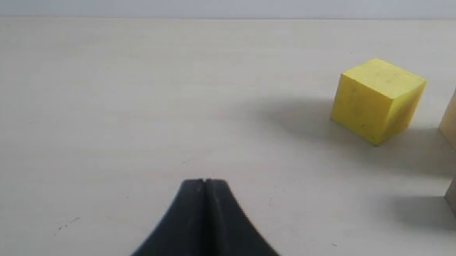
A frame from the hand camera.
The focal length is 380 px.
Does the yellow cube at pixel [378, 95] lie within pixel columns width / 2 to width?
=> yes
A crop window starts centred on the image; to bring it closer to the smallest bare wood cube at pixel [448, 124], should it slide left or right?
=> right
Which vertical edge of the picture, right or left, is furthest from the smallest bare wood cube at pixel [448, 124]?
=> left
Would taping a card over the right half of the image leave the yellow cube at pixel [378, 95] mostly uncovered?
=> no
